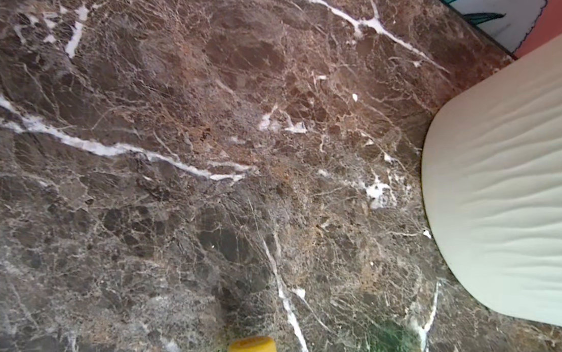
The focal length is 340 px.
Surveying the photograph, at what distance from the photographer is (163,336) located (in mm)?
212

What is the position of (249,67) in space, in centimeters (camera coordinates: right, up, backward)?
(-2.7, 8.4, -28.4)

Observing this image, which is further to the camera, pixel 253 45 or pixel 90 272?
pixel 253 45

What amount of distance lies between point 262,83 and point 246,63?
20 millimetres

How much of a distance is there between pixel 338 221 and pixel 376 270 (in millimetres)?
51

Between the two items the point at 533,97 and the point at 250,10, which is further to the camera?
the point at 250,10

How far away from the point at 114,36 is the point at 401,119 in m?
0.26

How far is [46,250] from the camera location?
193 millimetres

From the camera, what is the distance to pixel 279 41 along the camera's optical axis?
303 mm

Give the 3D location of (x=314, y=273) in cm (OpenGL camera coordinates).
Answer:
(2.5, -7.1, -26.9)

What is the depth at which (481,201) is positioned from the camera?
0.28m

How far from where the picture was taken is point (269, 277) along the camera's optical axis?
0.25 metres

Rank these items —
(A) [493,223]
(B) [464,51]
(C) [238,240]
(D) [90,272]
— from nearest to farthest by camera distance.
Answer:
(D) [90,272]
(C) [238,240]
(A) [493,223]
(B) [464,51]

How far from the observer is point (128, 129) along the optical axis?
0.23 m

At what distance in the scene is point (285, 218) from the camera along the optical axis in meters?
0.27

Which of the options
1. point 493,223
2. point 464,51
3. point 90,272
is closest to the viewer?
point 90,272

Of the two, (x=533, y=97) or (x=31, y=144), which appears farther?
(x=533, y=97)

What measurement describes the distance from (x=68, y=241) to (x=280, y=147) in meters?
0.16

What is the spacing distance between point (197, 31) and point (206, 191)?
4.80 inches

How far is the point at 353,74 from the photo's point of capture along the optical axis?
1.089 ft

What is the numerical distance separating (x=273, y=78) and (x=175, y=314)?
0.618 ft

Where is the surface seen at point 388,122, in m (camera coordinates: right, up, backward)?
(0.100, 0.047, -0.338)

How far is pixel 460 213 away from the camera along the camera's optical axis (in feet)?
0.98
